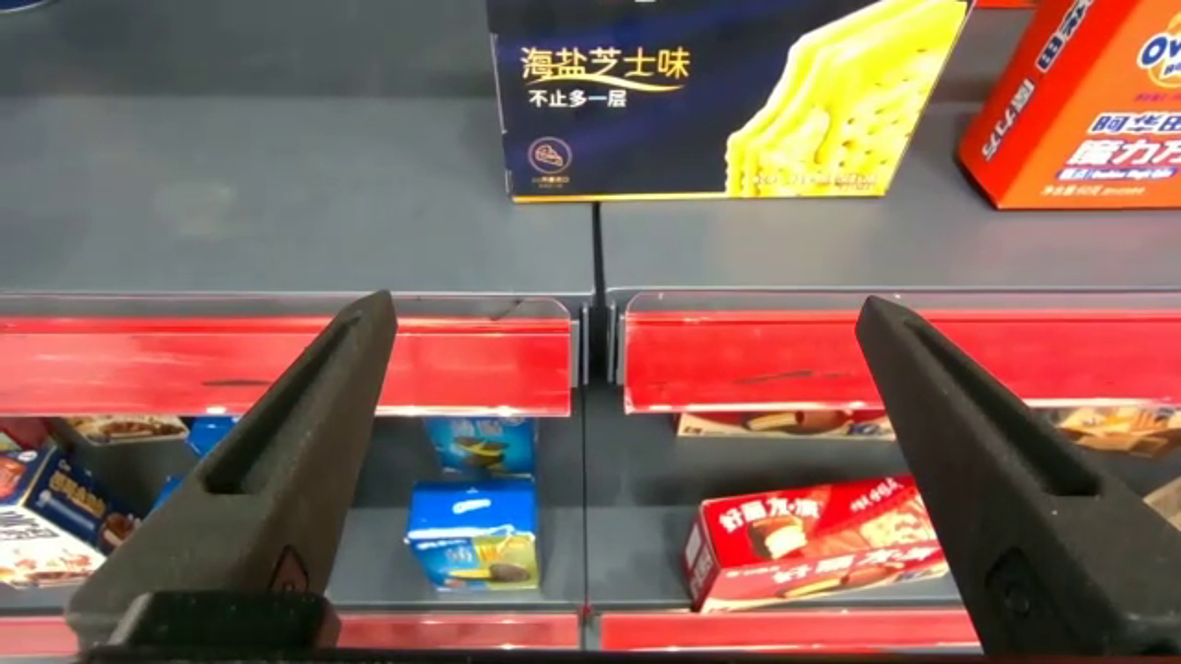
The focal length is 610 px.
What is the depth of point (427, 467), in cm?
60.0
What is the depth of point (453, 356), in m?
0.221
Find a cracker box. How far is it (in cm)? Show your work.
Location: (678, 98)
Edges: (501, 100), (925, 100)
Size in the image = 925 - 501 = 424 px
Actual size ≈ 15.8 cm
Depth = focal length · actual size / size in the image = 610 · 15.8 / 424 = 22.7 cm
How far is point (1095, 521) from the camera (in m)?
0.073
